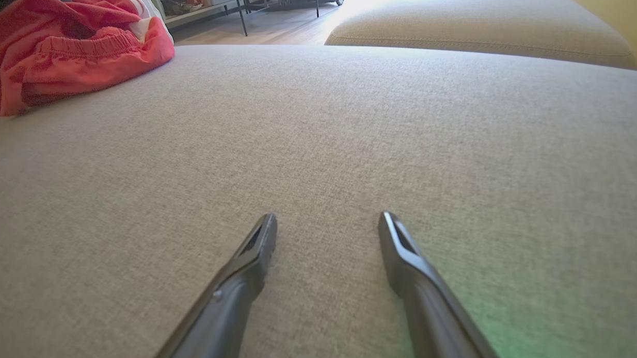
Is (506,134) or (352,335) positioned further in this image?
(506,134)

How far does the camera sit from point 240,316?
69 mm

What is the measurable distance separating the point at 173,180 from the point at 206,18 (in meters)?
2.712

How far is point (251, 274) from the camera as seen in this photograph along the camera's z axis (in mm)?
77

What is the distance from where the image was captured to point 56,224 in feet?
0.405

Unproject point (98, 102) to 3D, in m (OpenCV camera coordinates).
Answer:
(-0.206, -0.072, 0.240)

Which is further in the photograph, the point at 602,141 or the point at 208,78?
the point at 208,78

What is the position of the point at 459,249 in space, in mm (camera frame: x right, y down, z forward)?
(49, 25, 86)

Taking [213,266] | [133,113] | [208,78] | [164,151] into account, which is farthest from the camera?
[208,78]

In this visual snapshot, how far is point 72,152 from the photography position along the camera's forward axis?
0.176 m

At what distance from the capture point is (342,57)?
0.785 ft

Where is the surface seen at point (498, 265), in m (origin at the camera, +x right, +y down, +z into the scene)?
(0.060, 0.029, 0.080)

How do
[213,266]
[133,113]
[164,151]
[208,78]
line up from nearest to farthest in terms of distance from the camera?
[213,266] < [164,151] < [133,113] < [208,78]

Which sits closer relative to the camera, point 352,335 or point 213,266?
point 352,335

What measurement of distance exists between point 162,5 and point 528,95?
260.7 centimetres

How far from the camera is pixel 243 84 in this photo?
0.728ft

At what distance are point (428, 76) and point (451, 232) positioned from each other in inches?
5.49

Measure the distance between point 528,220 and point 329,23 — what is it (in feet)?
7.823

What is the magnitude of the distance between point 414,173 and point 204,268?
9.7 cm

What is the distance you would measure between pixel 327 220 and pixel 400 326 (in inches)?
1.83

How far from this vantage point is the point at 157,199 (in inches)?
5.01

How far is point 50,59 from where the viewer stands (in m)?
0.240

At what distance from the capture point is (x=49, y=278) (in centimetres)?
10.0
